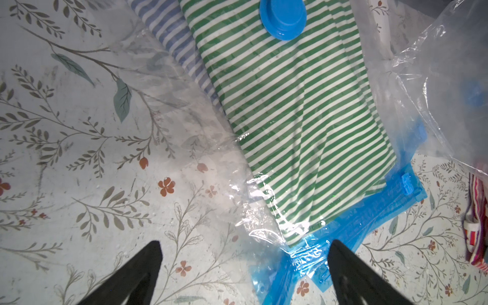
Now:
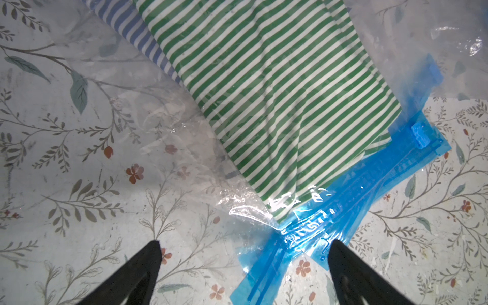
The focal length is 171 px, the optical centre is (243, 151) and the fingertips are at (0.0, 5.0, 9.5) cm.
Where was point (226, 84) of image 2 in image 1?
[264, 119]
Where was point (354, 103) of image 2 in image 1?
[363, 151]
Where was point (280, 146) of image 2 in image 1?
[301, 179]
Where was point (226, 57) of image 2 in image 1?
[267, 95]
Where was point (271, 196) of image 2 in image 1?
[288, 223]
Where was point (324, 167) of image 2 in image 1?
[333, 203]
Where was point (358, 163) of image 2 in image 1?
[359, 202]
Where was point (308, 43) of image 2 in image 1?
[334, 95]
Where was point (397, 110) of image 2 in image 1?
[393, 161]
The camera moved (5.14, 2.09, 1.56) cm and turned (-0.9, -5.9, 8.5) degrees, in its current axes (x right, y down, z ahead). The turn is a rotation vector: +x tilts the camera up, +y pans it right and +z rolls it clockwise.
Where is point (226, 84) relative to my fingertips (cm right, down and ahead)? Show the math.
Match in image 1: (264, 119)
Lens distortion: small
With the camera's turn undone = (264, 119) rotated by (0.9, 5.9, -8.5) degrees = (277, 112)
Shift in x = 277 − 226 = 51 px
Pixels from centre = 277 − 243 = 34 px
Depth = (focal length × move right − pixels from centre × move ahead) / shift = (171 × 5.14 − 34 × 1.56) / 51 = (878.94 − 53.04) / 51 = 825.9 / 51 = 16.2 cm
Right of the camera ≈ -1.6 cm
Down from the camera ≈ -6.0 cm
Offset = (right, down, depth) − fingertips = (-1.6, -6.0, 16.2) − (0.0, 5.0, 9.5) = (-1.6, -11.0, 6.7) cm
Is that point where the fingertips would close? no
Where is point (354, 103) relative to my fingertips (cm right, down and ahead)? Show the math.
Match in image 1: (363, 151)
Lens distortion: small
With the camera's turn undone = (363, 151) rotated by (0.9, 5.9, -8.5) degrees = (390, 128)
Shift in x = 390 − 354 = 36 px
Pixels from centre = 390 − 243 = 147 px
Depth = (focal length × move right − pixels from centre × move ahead) / shift = (171 × 5.14 − 147 × 1.56) / 36 = (878.94 − 229.32) / 36 = 649.62 / 36 = 18.0 cm
Right of the camera ≈ 11.7 cm
Down from the camera ≈ -4.8 cm
Offset = (right, down, depth) − fingertips = (11.7, -4.8, 18.0) − (0.0, 5.0, 9.5) = (11.7, -9.8, 8.5) cm
Is that point where the fingertips would close? no
